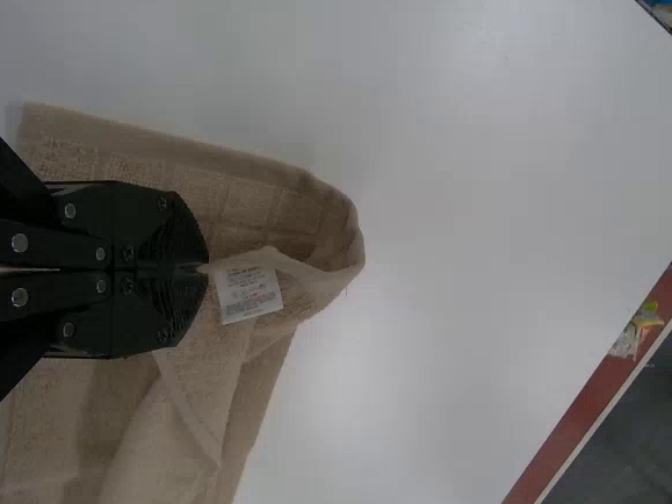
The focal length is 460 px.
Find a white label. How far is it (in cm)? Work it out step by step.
Position in the image: (248, 296)
Opposite edges: (218, 299), (277, 285)
Size in pixels = √((277 - 218)² + (299 - 285)²) = 61 px
Actual size ≈ 3.4 cm
Depth = focal length · actual size / size in pixels = 460 · 3.4 / 61 = 25.6 cm
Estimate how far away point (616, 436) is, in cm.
324.8
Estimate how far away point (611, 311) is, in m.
0.499
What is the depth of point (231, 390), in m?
0.302
